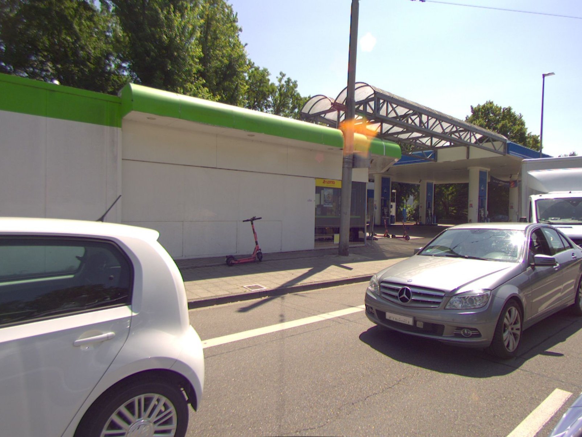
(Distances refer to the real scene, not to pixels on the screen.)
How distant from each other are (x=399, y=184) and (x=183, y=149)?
41320 millimetres

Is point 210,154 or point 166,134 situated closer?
point 166,134

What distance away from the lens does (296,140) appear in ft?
34.7

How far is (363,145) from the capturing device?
12015mm

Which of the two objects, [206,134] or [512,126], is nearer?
[206,134]

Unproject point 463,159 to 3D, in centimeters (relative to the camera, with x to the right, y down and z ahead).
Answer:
(1132, -371, 2332)

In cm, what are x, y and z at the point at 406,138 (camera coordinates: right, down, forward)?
(678, -449, 2097)

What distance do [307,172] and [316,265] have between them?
3503 mm

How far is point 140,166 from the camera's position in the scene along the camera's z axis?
8.87m

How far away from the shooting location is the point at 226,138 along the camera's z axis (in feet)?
33.5

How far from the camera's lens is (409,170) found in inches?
1181

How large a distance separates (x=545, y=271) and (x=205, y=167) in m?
8.02

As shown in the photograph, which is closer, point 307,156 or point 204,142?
point 204,142

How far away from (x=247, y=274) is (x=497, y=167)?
25817 mm

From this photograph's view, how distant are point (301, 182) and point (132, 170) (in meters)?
5.22

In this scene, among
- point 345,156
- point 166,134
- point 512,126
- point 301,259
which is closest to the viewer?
point 166,134

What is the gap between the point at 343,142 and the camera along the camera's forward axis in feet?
37.5

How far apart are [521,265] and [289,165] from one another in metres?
8.15

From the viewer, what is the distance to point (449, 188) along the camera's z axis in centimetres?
5705

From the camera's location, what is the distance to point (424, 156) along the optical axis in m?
22.9

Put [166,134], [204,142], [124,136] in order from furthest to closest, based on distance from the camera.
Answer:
[204,142], [166,134], [124,136]

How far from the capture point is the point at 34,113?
739 centimetres

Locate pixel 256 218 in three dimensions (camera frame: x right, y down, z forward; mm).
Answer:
(-898, -1, 9587)
